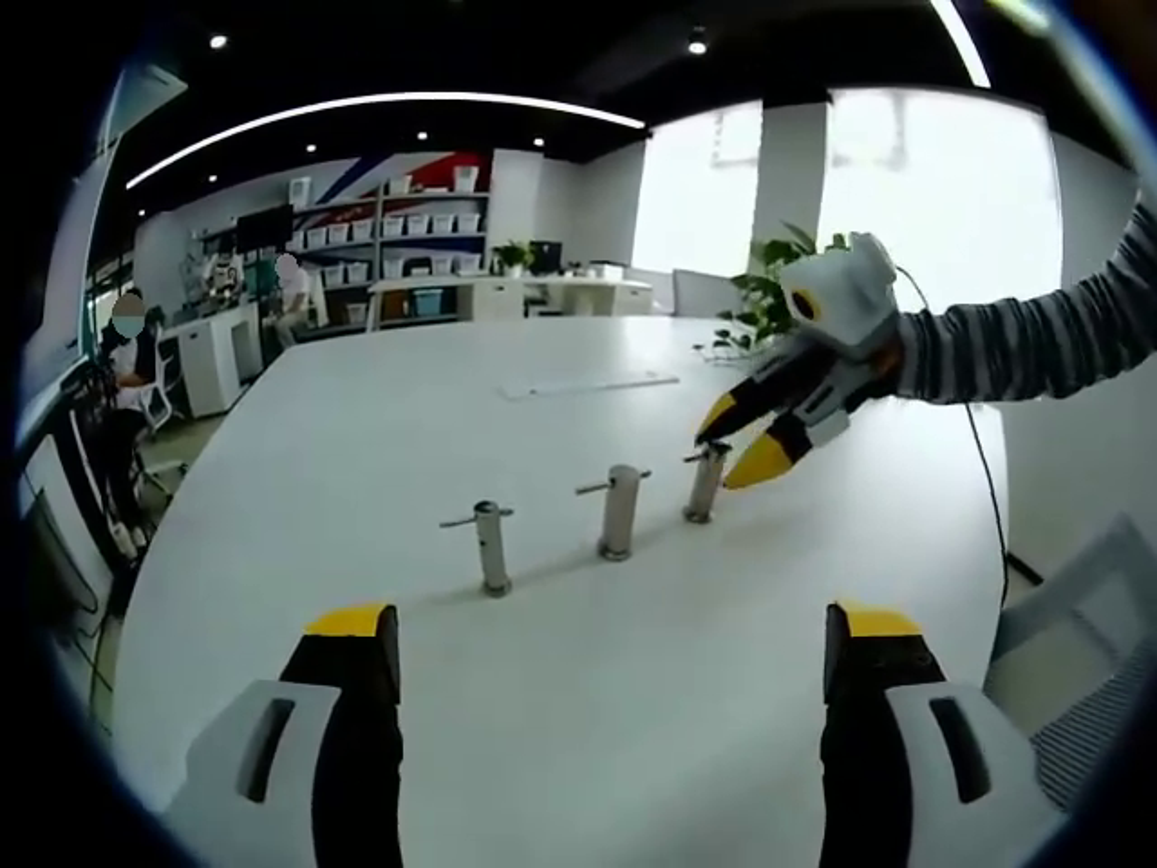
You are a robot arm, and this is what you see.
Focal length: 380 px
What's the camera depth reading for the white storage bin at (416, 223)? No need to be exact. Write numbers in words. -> three hundred ninety-six centimetres
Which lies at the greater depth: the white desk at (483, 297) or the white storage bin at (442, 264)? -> the white storage bin
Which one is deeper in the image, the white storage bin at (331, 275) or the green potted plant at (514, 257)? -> the white storage bin
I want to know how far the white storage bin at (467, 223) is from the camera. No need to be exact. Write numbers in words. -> four hundred thirty-four centimetres
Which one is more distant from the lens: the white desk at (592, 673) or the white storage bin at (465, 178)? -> the white storage bin
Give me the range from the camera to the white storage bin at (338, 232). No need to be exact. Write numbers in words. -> three hundred fifty-four centimetres
